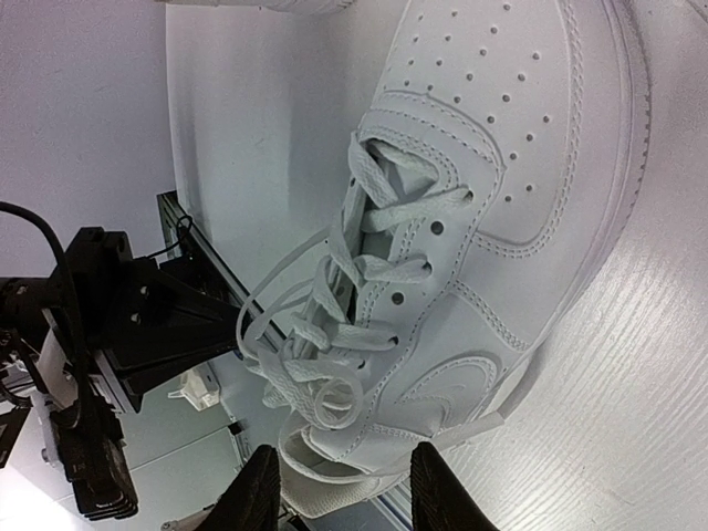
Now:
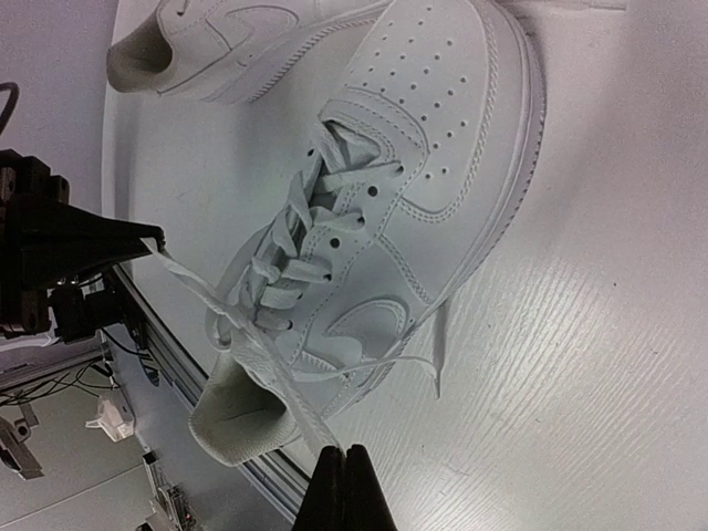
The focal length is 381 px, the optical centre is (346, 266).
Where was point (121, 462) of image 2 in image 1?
[208, 424]
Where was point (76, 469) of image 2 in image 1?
[162, 432]
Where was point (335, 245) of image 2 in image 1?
moved
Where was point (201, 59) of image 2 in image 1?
out of view
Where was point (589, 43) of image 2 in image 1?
out of view
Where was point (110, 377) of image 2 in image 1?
hidden
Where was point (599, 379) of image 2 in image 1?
out of view
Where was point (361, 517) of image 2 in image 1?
on the gripper
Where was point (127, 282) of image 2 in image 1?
[206, 246]
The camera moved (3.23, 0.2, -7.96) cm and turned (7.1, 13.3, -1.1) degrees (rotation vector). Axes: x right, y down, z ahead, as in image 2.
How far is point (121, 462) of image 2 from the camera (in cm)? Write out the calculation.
Same point in image 1: (208, 424)
Lens distortion: too large to triangulate
Estimated depth ≈ 141.0 cm
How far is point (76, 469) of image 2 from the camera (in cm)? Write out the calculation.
Same point in image 1: (162, 432)
Lens distortion: too large to triangulate
Estimated depth ≈ 122.3 cm
